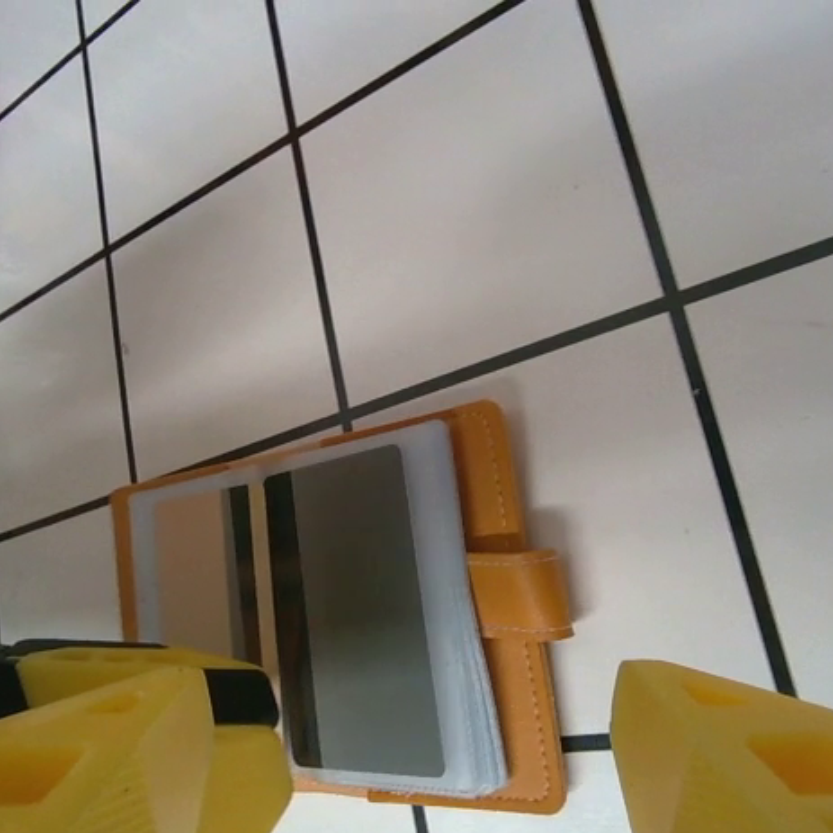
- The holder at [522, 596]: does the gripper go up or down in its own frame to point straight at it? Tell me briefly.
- Go down.
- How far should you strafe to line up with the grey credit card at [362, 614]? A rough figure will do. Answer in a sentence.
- Measured left/right from the fingertips, the grey credit card at [362, 614] sits 11mm left.
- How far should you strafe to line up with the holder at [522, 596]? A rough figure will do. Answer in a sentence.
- Measured left/right from the fingertips, the holder at [522, 596] sits 29mm right.
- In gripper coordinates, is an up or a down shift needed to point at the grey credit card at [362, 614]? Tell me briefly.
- It's down.
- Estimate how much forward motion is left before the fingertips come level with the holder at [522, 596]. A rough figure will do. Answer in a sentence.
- In the pointing direction, the distance still to close between the jaws and the holder at [522, 596] is 70mm.
